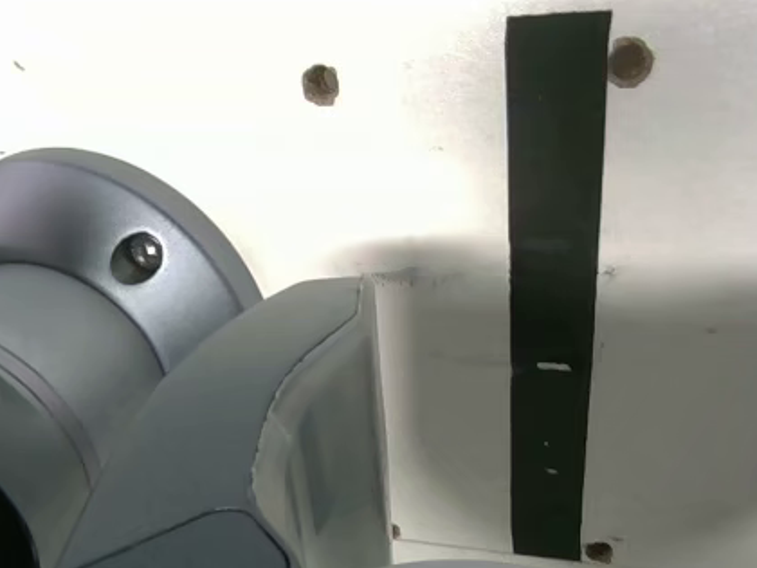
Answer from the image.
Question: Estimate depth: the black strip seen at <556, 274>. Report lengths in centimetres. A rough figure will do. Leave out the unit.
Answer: 16

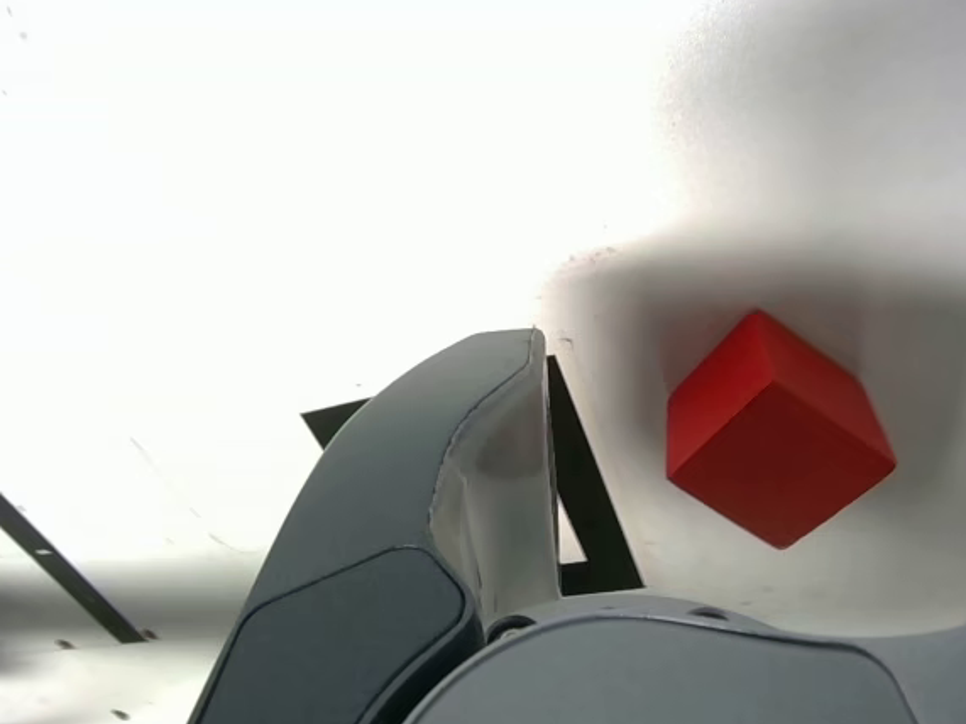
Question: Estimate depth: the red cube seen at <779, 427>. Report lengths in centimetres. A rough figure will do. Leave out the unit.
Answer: 16

